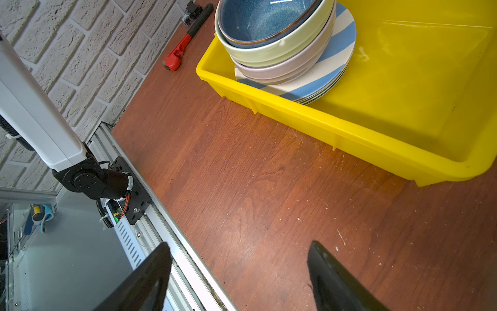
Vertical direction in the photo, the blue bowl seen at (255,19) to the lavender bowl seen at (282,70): down.
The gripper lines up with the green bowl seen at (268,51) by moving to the right.
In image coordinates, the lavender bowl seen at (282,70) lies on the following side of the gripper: right.
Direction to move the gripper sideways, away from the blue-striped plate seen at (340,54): left.
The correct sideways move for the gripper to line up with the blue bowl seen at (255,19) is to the right.
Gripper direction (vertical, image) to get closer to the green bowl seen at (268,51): up.
